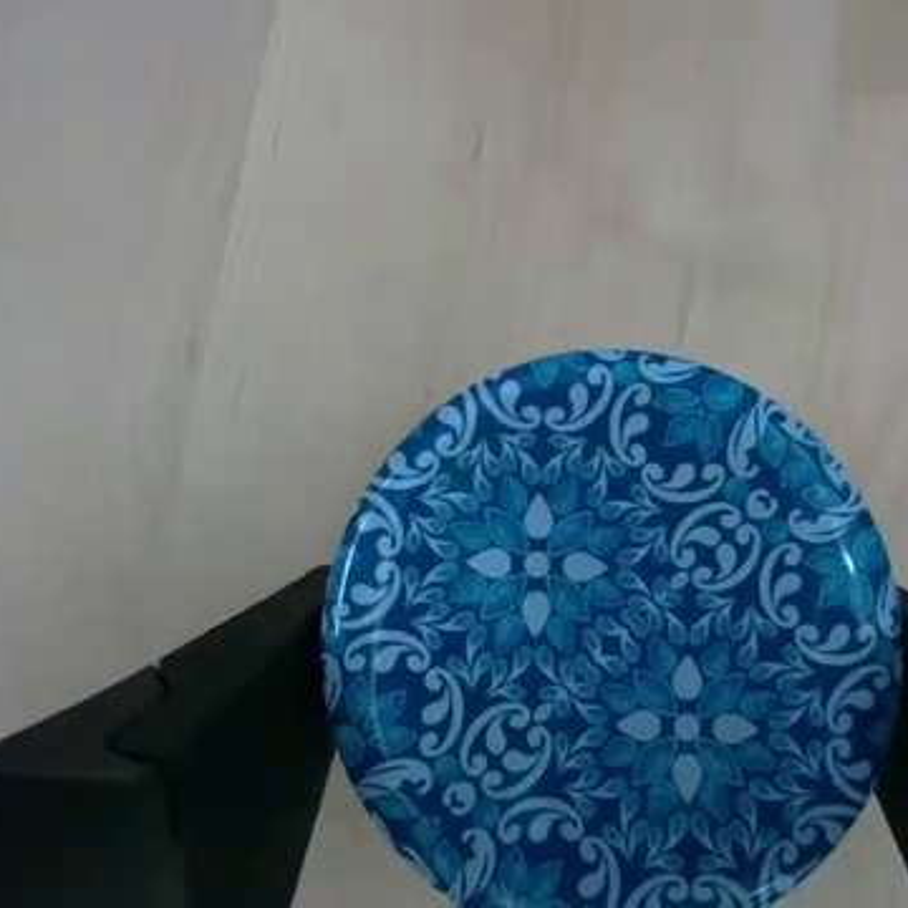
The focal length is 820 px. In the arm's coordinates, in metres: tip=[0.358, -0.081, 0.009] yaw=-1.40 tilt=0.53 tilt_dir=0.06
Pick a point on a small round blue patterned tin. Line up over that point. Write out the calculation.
Small round blue patterned tin: at (614, 634)
Spot straight below the gripper: (590, 604)
Error right in the image ≈ -0.001 m
Error up in the image ≈ -0.003 m
Image right, in the arm's axes = (cos(yaw), sin(yaw)) = (cos(-1.40), sin(-1.40)) = (0.170, -0.985)
Image up, in the arm's axes = (-sin(yaw), cos(yaw)) = (0.985, 0.170)
Move = error right × image right + error up × image up = -0.001 × (0.170, -0.985) + (-0.003) × (0.985, 0.170) = (-0.003, 0.000) m
New position = tip + move = (0.358, -0.081) + (-0.003, 0.000) = (0.355, -0.081) m
Distance to move = √((-0.003)² + 0.000²) = 0.003 m
Lined up already (within 0.02 m)? 0.003 < 0.02, so yes
